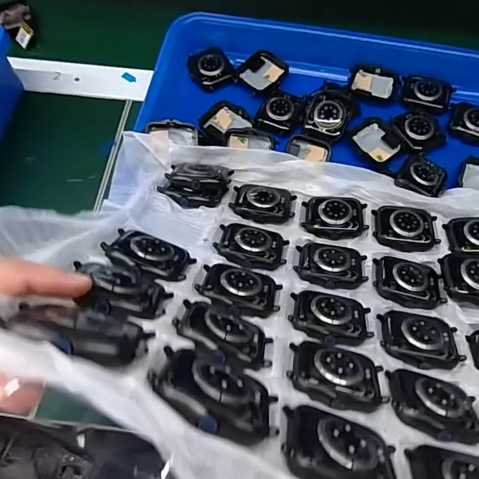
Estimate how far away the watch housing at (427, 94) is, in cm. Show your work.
Endpoints: (402, 87), (450, 99)
Physical span ≈ 4.5 cm
Span in the image = √((450 - 402)² + (99 - 87)²) = 49 px
Focal length ≈ 410 px
Depth = focal length · physical span / span in the image = 410 · 4.5 / 49 = 37.7 cm
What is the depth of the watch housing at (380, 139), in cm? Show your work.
Endpoints: (361, 125), (393, 157)
Physical span ≈ 3.8 cm
Span in the image = √((393 - 361)² + (157 - 125)²) = 45 px
Depth = focal length · physical span / span in the image = 410 · 3.8 / 45 = 34.6 cm
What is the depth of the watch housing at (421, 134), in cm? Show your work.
Endpoints: (409, 111), (428, 151)
Physical span ≈ 3.8 cm
Span in the image = √((428 - 409)² + (151 - 111)²) = 44 px
Depth = focal length · physical span / span in the image = 410 · 3.8 / 44 = 35.4 cm
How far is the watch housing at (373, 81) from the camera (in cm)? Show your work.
Endpoints: (350, 77), (395, 88)
Physical span ≈ 4.2 cm
Span in the image = √((395 - 350)² + (88 - 77)²) = 46 px
Depth = focal length · physical span / span in the image = 410 · 4.2 / 46 = 37.4 cm
